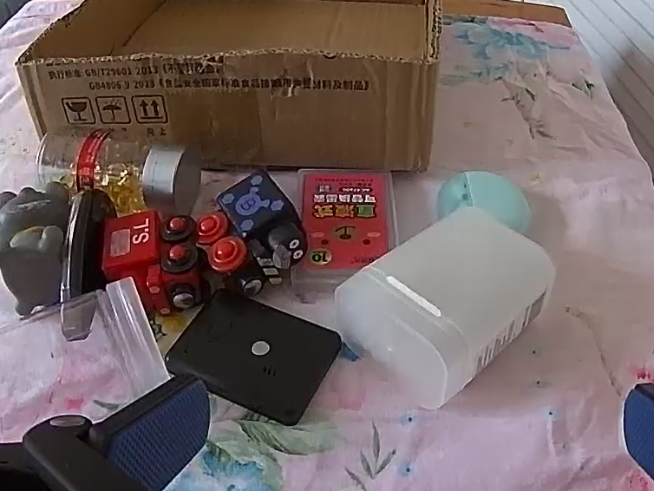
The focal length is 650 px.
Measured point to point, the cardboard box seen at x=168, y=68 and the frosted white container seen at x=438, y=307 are 200 mm apart.
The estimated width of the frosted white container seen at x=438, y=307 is 86 mm.
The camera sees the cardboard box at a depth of 329 mm.
